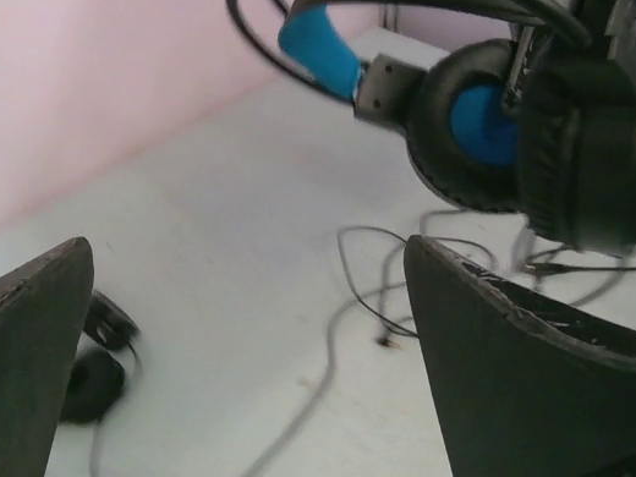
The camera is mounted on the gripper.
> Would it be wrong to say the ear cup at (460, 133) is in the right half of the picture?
no
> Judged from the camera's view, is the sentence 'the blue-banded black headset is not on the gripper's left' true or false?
true
